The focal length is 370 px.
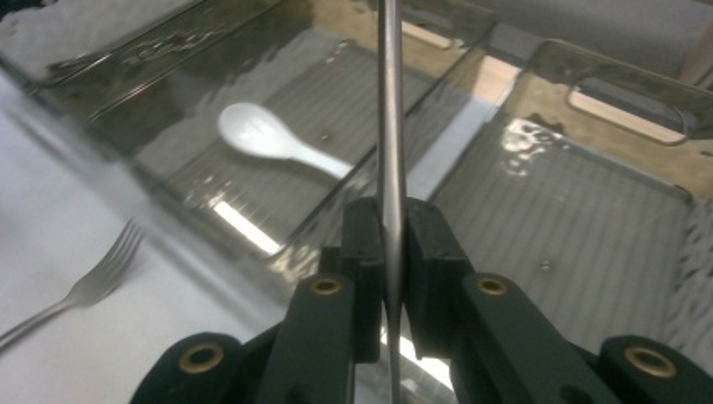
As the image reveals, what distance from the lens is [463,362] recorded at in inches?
2.79

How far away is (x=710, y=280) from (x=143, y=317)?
33.6cm

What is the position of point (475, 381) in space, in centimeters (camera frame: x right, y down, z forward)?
(2.1, 3.2, 6.5)

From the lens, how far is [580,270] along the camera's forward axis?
245mm

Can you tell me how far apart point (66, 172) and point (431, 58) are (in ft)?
1.074

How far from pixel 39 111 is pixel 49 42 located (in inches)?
2.80

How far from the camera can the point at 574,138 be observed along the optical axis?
305 millimetres

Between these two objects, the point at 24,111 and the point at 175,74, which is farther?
the point at 24,111

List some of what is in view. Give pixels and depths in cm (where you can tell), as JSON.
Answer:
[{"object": "spoon", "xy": [269, 140], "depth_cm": 28.6}, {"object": "utensil", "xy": [389, 101]}]

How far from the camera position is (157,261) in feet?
0.809

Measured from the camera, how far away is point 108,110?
226 mm

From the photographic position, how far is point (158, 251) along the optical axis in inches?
9.87

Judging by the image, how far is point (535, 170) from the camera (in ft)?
0.957

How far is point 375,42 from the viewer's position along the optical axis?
37.3cm

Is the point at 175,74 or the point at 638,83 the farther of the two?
the point at 175,74

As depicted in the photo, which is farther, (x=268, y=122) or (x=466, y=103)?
(x=466, y=103)

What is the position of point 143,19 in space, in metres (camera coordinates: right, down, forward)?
(-0.233, -0.201, 0.398)

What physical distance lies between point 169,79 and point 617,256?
1.186ft
